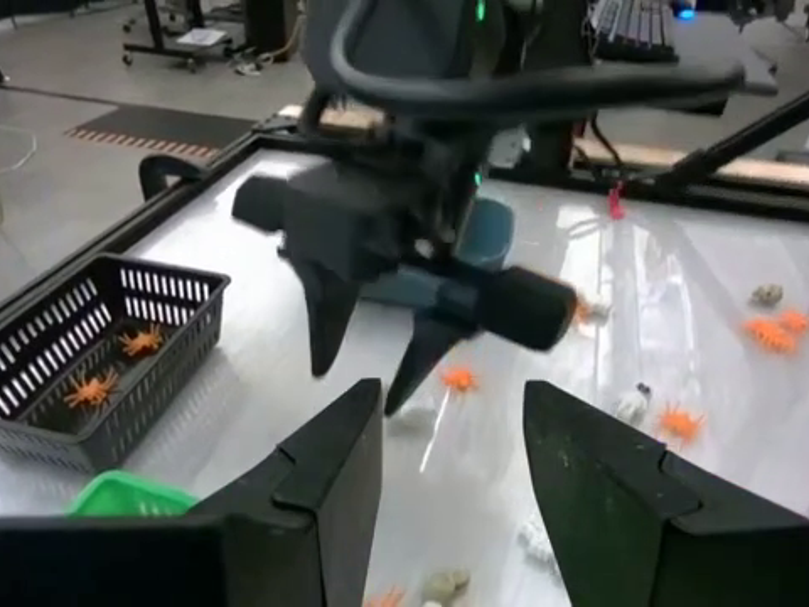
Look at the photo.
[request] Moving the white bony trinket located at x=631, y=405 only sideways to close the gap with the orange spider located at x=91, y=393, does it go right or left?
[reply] Left.
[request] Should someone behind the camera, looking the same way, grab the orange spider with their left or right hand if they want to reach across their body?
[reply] Right.
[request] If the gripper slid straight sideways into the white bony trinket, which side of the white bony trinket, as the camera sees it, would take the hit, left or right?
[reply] Left.
